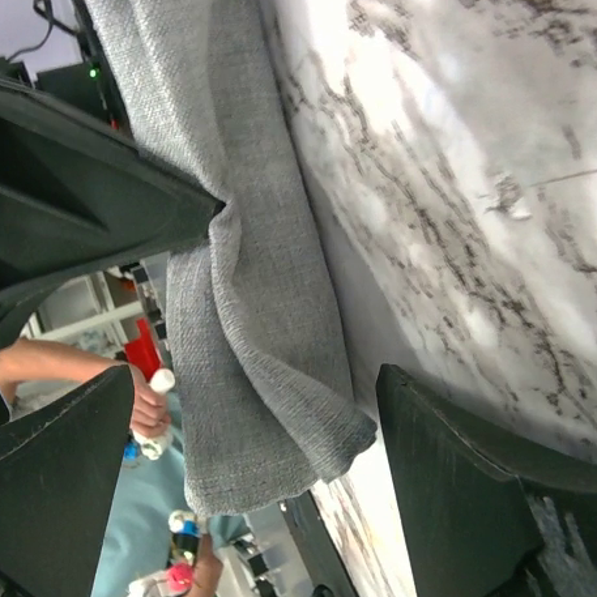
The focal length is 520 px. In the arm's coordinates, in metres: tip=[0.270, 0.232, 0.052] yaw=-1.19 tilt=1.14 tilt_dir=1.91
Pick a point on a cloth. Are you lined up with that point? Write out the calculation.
Cloth: pixel (274, 425)
Where the gripper would land if it went straight down: (259, 374)
Gap right in the image ≈ 0.008 m
Gap up in the image ≈ -0.017 m
Image right, in the arm's axes = (cos(yaw), sin(yaw)) = (cos(-1.19), sin(-1.19)) = (0.372, -0.928)
Image up, in the arm's axes = (-sin(yaw), cos(yaw)) = (0.928, 0.372)
Move = gap right × image right + gap up × image up = 0.008 × (0.372, -0.928) + (-0.017) × (0.928, 0.372) = (-0.013, -0.014) m
Target = tip + move = (0.270, 0.232) + (-0.013, -0.014) = (0.257, 0.218) m
Length of the move = √((-0.013)² + (-0.014)²) = 0.019 m
Lined up (within 0.02 m)? 0.019 < 0.02, so yes
